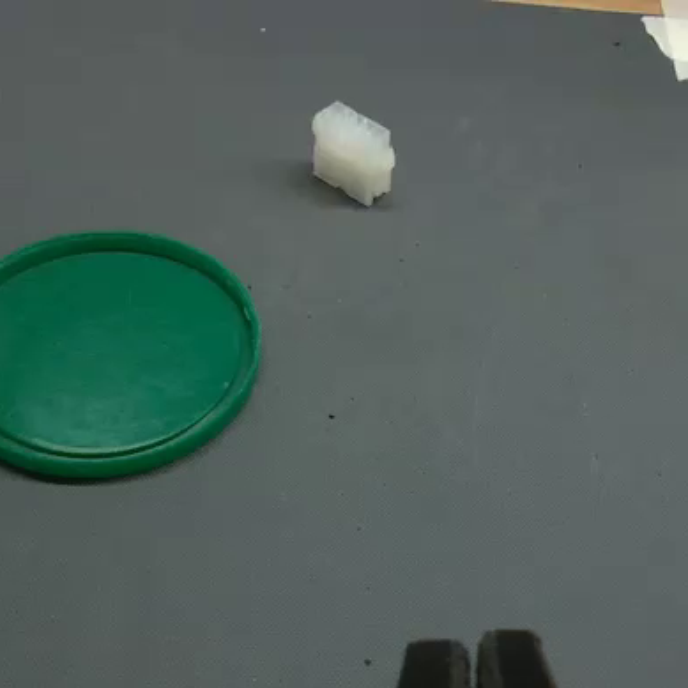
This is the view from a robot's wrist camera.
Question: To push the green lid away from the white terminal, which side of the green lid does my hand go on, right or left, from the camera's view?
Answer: right

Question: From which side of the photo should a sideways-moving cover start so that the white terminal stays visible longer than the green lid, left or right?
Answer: left

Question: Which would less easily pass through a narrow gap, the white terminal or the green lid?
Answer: the green lid

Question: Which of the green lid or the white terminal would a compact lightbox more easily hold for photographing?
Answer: the white terminal

